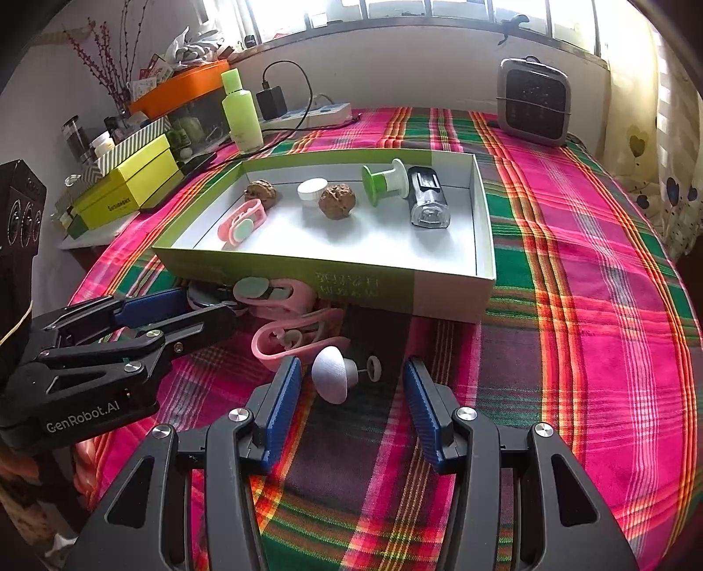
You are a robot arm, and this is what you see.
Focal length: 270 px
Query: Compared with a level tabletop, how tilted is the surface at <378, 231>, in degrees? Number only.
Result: 1
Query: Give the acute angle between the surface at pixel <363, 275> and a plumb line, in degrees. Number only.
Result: 4
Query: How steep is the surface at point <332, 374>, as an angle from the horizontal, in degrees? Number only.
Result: 31
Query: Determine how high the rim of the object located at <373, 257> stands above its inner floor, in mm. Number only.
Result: 35
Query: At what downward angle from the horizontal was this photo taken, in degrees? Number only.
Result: 49
